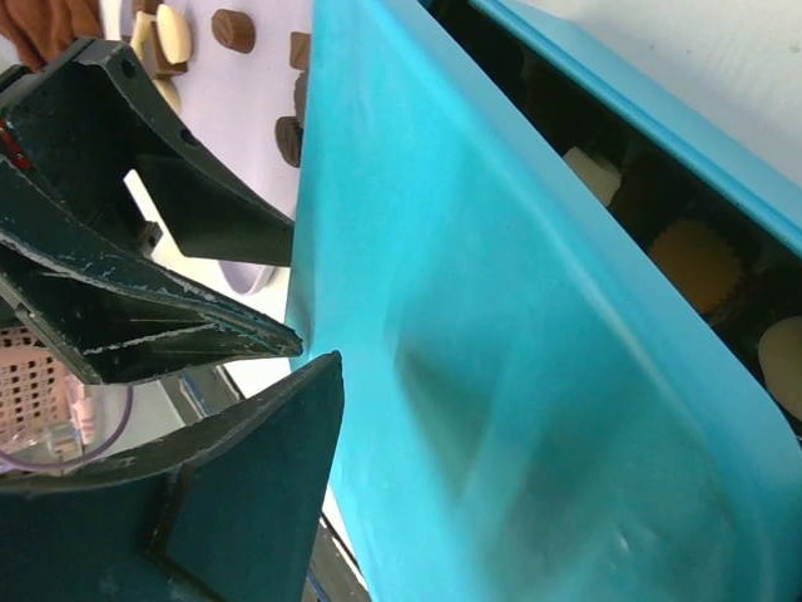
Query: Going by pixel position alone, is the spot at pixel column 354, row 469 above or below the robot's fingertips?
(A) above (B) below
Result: B
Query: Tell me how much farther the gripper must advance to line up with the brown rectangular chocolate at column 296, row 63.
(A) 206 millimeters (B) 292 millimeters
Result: A
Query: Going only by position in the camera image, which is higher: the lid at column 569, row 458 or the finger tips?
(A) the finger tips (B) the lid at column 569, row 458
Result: A
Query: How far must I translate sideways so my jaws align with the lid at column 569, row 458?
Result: Right: 16 millimeters.
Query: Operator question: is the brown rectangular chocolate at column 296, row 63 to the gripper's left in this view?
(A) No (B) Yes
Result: B
